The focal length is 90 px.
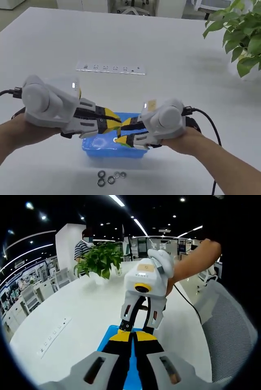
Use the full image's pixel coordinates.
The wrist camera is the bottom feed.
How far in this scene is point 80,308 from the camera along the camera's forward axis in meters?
0.41

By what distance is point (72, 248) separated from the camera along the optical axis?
218.8 centimetres

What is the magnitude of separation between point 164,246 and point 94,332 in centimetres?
646.1

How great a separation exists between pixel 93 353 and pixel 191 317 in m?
0.36

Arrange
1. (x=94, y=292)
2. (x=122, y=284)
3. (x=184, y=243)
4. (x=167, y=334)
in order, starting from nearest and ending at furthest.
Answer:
(x=167, y=334) < (x=94, y=292) < (x=122, y=284) < (x=184, y=243)

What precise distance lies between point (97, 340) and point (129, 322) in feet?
0.55

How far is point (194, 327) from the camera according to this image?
0.789ft

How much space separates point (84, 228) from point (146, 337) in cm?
409.2

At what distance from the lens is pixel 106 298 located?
480 millimetres

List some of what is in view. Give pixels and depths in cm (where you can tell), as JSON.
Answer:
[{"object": "potted plant", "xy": [100, 260], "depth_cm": 50.7}, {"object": "white power strip", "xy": [52, 335]}, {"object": "blue container", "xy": [106, 338]}]

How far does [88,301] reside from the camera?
46.8cm

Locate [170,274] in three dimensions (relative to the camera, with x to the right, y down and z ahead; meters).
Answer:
(0.060, -0.030, 0.124)

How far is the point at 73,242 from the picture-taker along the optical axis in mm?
2175

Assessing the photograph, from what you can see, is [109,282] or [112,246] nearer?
[112,246]

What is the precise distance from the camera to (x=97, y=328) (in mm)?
293

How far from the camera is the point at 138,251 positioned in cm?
580.1

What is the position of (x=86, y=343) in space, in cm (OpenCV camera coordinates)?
(-15.8, 17.3, 22.8)

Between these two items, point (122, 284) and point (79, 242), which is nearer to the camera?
point (122, 284)
